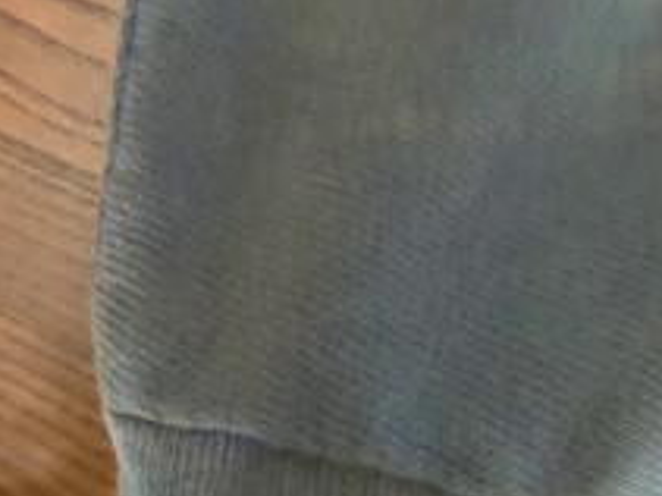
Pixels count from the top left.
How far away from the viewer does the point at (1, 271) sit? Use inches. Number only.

7.1

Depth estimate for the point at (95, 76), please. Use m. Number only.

0.150

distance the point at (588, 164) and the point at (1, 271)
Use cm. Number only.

10.3

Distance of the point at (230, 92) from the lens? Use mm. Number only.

136

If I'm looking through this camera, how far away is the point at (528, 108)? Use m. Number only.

0.135

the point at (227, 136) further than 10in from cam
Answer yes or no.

no

